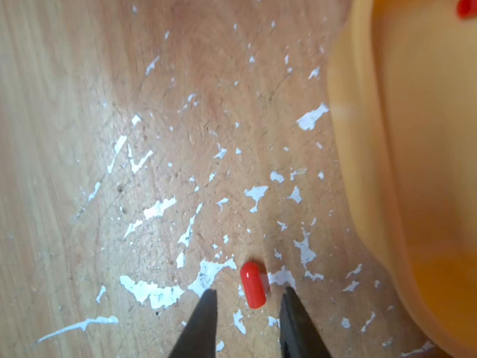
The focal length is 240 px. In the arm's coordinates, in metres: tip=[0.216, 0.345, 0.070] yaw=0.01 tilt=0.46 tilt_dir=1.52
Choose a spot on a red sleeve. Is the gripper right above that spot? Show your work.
Red sleeve: at (252, 284)
Where the gripper would land: (248, 250)
Error right in the image ≈ 0.003 m
Error up in the image ≈ -0.017 m
Image right, in the arm's axes = (cos(yaw), sin(yaw)) = (cos(0.01), sin(0.01)) = (1.000, 0.010)
Image up, in the arm's axes = (-sin(yaw), cos(yaw)) = (-0.010, 1.000)
Move = error right * image right + error up * image up = 0.003 * (1.000, 0.010) + (-0.017) * (-0.010, 1.000) = (0.003, -0.017) m
New position = tip + move = (0.216, 0.345) + (0.003, -0.017) = (0.219, 0.328) m
Distance to move = sqrt(0.003^2 + (-0.017)^2) = 0.017 m
Lined up (within 0.02 m)? 0.017 < 0.02, so yes
